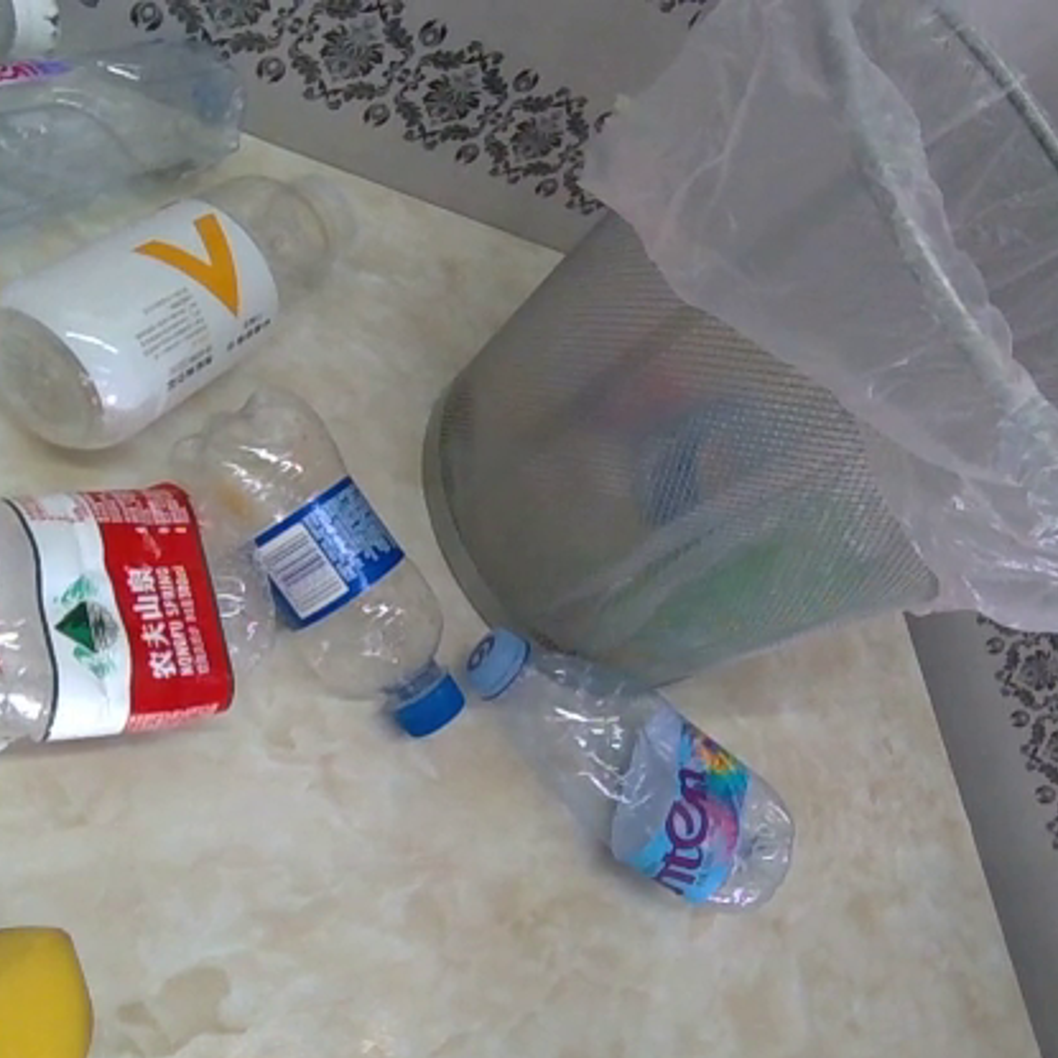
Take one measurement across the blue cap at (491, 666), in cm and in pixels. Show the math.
Physical size ≈ 3.1 cm
Edges: (472, 686), (520, 637)
Size in pixels = √((520 − 472)² + (686 − 637)²) = 69 px
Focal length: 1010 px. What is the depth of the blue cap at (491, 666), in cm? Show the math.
Distance from the camera = focal length × physical size / size in pixels = 1010 × 3.1 / 69 = 45.4 cm
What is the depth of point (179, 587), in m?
0.35
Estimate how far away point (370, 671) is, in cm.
43.0
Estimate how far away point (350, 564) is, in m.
0.40
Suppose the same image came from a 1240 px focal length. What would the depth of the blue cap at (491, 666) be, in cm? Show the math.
Distance from the camera = focal length × physical size / size in pixels = 1240 × 3.1 / 69 = 55.7 cm
